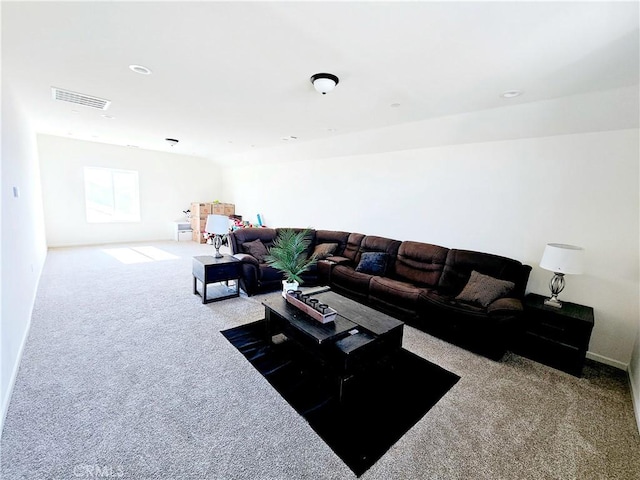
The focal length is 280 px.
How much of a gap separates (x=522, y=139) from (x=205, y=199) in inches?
333

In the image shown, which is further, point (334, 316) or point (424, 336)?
point (424, 336)

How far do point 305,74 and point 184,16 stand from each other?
101cm

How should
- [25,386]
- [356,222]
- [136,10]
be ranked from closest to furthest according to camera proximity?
1. [136,10]
2. [25,386]
3. [356,222]

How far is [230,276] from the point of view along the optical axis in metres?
4.02

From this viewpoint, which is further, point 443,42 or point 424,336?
point 424,336

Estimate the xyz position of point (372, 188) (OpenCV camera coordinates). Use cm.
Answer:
(93, -92, 489)

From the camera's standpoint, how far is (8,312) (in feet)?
7.11

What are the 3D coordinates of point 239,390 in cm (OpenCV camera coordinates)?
(-64, 119, 218)

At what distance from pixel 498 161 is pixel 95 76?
4566 millimetres

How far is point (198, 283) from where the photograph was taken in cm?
467

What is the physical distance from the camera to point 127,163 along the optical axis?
7.47 metres

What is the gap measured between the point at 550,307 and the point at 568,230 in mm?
907

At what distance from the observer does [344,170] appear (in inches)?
209

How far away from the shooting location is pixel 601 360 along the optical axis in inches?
112

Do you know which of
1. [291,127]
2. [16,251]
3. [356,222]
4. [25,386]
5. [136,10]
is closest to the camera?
[136,10]

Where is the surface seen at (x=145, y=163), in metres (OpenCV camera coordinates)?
(-4.90, -2.15, 7.73)

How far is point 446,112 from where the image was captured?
3213 mm

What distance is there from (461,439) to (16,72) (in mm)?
4970

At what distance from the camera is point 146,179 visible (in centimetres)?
781

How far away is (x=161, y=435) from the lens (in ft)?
5.74

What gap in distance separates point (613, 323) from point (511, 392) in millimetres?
1513

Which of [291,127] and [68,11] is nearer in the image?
[68,11]
